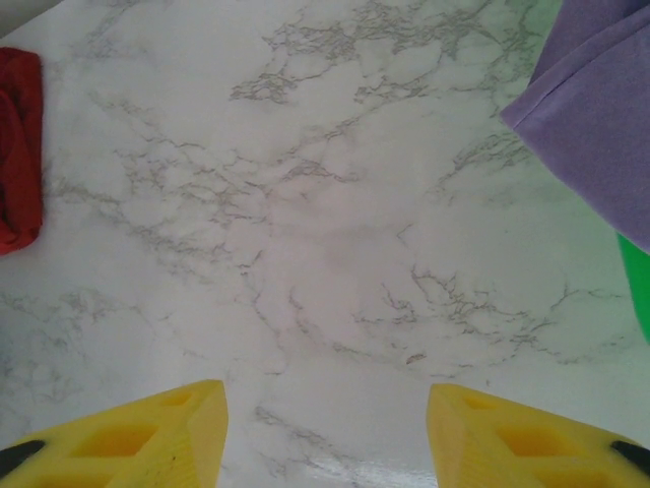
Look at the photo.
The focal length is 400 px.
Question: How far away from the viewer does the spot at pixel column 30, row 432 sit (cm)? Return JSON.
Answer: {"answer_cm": 48.2}

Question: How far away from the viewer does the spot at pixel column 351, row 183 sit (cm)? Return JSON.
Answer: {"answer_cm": 29.6}

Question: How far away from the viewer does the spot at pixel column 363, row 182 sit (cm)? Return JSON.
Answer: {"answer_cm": 29.3}

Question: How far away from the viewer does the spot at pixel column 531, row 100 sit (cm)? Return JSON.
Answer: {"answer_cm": 15.4}

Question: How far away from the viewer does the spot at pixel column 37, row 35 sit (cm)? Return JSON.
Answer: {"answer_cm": 46.4}

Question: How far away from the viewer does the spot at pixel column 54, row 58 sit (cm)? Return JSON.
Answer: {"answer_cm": 45.1}

